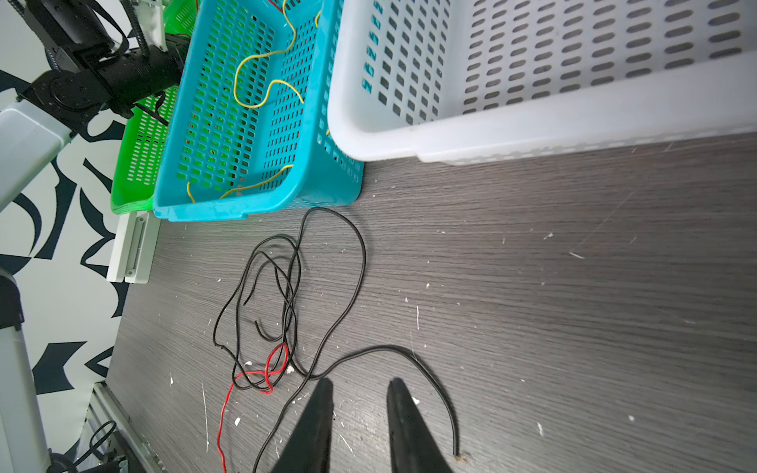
Q: Report fingertip-to-blue basket at (x=230, y=145) range. A rough figure will do.
A: The distance from the fingertips to the blue basket at (x=230, y=145) is 36 cm.
Q: What is the two-direction offset between the gripper axis and the white basket at (x=435, y=61)? A rough figure will do.
A: To aim the arm at the white basket at (x=435, y=61), jog it 5 cm to the right and 11 cm up.
Q: fingertips to the white basket at (x=435, y=61), forward component along the approach axis only? A rough figure will do.
A: Counting only the direction the gripper points, the white basket at (x=435, y=61) is ahead of the jaw tips by 19 cm.
